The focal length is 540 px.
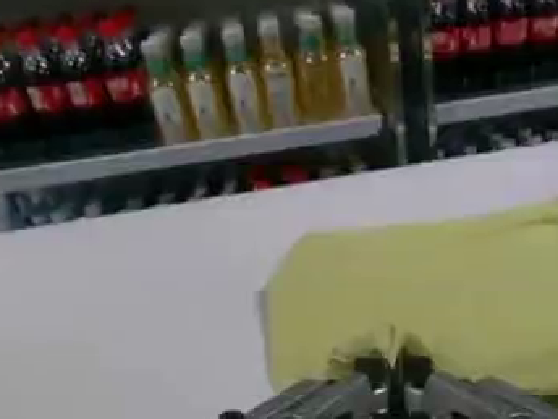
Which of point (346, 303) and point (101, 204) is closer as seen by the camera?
point (346, 303)

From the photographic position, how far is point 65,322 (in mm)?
395

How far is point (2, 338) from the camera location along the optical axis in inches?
15.36

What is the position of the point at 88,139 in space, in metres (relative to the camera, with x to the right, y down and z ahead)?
(-0.358, -0.131, 1.092)

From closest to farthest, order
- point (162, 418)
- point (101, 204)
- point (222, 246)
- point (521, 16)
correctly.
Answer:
1. point (162, 418)
2. point (222, 246)
3. point (521, 16)
4. point (101, 204)

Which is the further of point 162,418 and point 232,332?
point 232,332

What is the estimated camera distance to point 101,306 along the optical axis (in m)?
0.408

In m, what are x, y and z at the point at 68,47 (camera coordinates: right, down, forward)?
(-0.372, -0.290, 1.038)

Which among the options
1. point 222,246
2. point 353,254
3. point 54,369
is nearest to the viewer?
point 54,369

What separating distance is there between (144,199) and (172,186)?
72 millimetres

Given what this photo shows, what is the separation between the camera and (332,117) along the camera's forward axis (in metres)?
1.078

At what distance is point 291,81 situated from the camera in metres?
1.049

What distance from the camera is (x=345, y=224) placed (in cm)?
46.8

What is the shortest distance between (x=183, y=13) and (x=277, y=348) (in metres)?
1.140

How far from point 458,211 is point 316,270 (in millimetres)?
148

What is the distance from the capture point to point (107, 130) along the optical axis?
1090 mm

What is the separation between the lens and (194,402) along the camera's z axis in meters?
0.294

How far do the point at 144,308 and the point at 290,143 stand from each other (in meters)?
0.714

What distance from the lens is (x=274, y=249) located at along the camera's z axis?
446mm

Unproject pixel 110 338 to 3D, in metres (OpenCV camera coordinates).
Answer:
(-0.109, 0.085, 0.367)

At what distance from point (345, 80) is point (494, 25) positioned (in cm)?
31.9

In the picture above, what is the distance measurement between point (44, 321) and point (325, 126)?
735 mm
